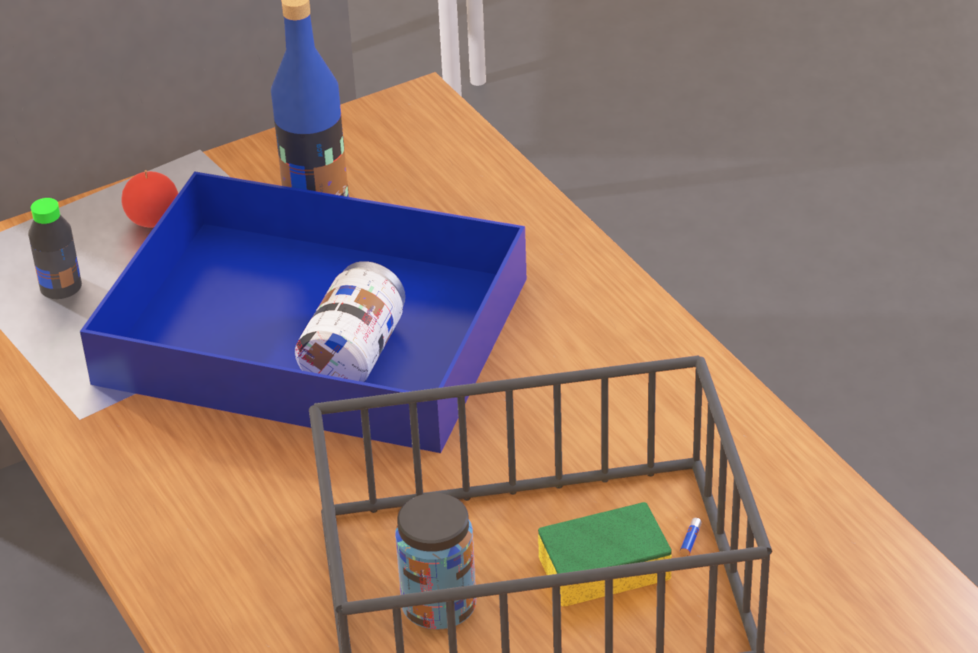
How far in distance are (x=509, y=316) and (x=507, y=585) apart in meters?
0.571

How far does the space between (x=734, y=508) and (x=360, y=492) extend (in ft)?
1.315

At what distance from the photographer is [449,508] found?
2.048 m

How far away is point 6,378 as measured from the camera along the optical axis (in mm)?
2398

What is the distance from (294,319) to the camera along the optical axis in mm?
2455

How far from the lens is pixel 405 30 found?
4071 mm

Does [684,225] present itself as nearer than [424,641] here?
No

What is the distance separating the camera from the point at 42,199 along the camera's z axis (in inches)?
96.76

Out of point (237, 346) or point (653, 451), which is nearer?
point (653, 451)

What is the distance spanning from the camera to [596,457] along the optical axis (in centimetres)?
226.9

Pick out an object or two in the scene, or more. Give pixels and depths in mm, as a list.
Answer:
- bottle (53, 251): 2460 mm

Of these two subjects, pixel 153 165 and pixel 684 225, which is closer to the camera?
pixel 153 165

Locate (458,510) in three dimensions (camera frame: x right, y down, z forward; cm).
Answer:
(-2.8, 17.0, 204.6)

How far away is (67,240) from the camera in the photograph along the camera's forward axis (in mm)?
2465

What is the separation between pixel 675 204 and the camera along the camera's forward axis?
3628 mm

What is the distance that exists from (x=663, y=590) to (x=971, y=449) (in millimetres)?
1304

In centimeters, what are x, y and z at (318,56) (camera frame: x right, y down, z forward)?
(-18.8, -29.9, 245.2)

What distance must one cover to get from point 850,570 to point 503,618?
1.250 ft
